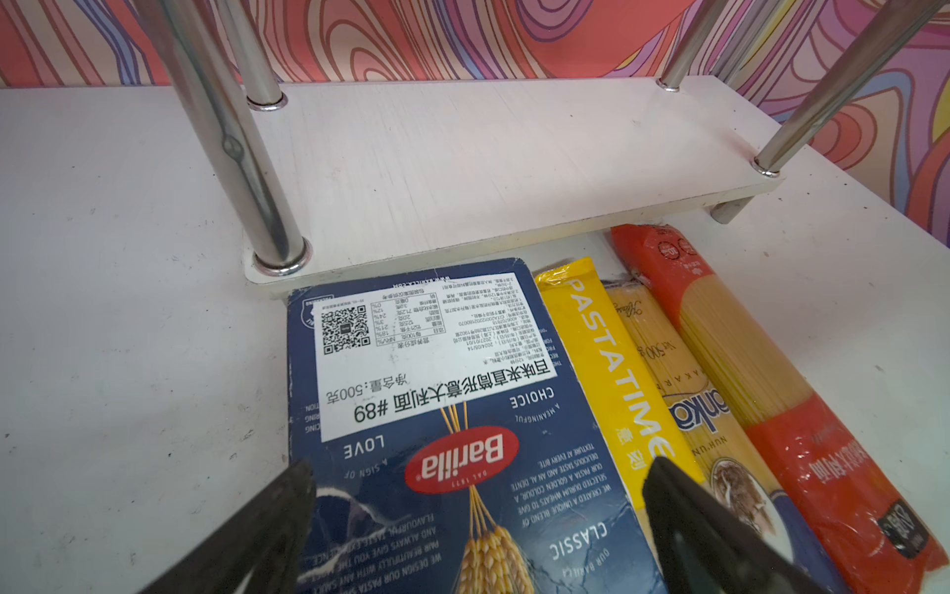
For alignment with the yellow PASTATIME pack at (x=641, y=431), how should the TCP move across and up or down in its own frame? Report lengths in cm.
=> right by 10.0 centimetres, down by 7.5 centimetres
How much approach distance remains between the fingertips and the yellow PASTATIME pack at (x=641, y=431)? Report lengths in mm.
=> ~82 millimetres
